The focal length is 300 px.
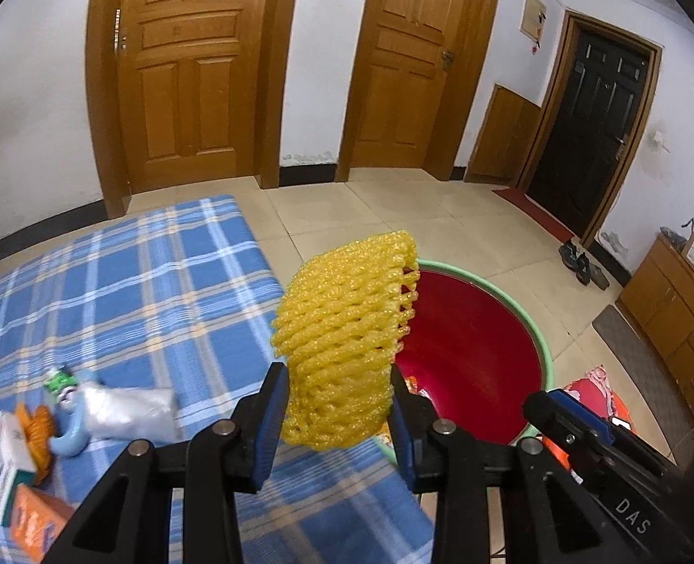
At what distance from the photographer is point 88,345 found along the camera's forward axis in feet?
0.578

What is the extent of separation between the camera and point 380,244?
0.121 metres

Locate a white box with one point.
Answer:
[7,464]

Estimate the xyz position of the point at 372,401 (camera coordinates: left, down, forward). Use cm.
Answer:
(-0.9, 4.1, 9.7)

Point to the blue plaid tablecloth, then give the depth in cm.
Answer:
[115,285], 22.7 cm

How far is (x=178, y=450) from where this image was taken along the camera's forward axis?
66 millimetres

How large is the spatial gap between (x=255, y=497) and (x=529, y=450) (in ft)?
0.492

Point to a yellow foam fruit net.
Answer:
(347, 333)

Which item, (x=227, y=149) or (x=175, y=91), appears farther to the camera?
(x=227, y=149)

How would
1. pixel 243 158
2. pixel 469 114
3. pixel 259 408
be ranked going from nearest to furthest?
pixel 259 408 → pixel 243 158 → pixel 469 114

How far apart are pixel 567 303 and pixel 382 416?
1681 mm

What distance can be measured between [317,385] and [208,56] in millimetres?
1706

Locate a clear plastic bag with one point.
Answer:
(130, 413)

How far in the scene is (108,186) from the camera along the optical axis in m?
1.098

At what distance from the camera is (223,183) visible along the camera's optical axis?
157.2 centimetres

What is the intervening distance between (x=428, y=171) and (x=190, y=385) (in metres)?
2.369

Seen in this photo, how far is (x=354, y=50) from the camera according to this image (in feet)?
3.950

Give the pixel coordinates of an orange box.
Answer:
(36, 524)

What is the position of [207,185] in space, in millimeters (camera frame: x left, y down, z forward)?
(807, -575, 1537)

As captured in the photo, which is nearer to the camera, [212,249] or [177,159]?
[212,249]

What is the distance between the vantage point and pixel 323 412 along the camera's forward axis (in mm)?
100

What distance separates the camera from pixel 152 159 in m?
1.317
